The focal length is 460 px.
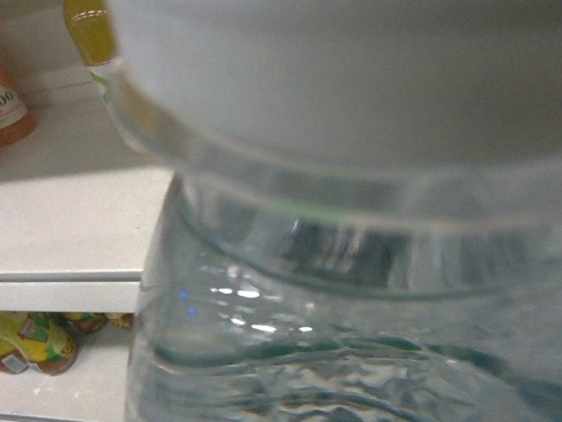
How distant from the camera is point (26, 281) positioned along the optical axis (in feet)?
1.239

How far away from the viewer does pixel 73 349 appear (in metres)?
0.673

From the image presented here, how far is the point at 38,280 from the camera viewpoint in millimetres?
373

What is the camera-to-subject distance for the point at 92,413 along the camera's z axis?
605 millimetres

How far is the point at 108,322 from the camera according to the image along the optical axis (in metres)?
0.719

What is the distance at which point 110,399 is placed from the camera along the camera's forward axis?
0.613 m

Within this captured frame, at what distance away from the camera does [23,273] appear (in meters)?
0.377

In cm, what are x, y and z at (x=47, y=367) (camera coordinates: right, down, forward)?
(-33.5, 22.6, 65.0)

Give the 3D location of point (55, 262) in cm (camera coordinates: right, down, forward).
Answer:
(-18.7, 4.3, 37.7)

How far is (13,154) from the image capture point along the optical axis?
567mm

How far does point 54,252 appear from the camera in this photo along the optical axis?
38.9 centimetres

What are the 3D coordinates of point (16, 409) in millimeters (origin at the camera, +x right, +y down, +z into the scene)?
(-373, 281, 636)
